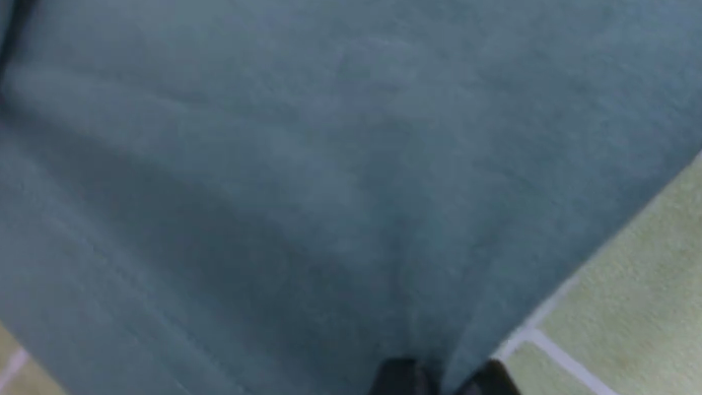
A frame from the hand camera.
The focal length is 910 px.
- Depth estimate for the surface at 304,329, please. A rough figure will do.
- around 17 centimetres
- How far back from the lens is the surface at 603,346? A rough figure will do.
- around 17 centimetres
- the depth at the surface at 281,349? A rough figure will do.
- around 17 centimetres
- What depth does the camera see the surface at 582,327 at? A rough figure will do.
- around 17 centimetres
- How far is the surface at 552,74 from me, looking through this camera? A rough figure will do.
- around 16 centimetres
